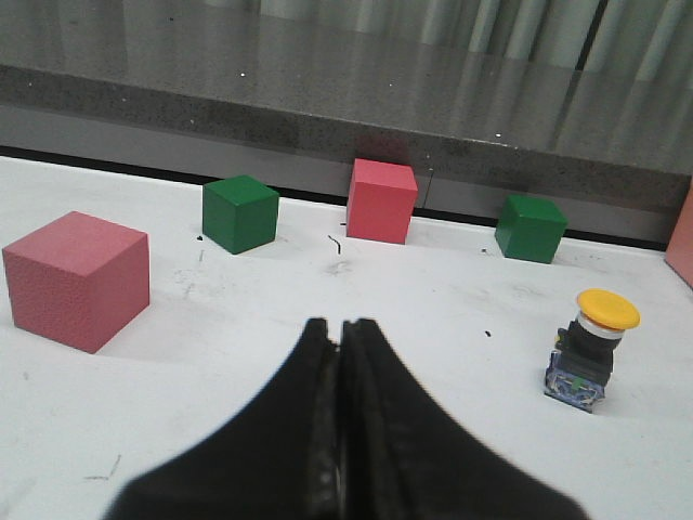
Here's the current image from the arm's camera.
The distance from the camera to point (578,62) is 45.0 in.
Between point (141,117) and point (48,239), the nearer to the camera turns out to be point (48,239).
Along the camera's viewing axis, point (280,108) is 21.2 in out.
The estimated distance from point (129,197) to point (578,62) is 39.3 in.
Point (347,245) has a depth from the camera of 20.0 in.
The estimated distance from point (280,108) to point (347,245) is 6.1 in.
The vector from point (141,117) to point (48,239) has a length of 9.6 in.
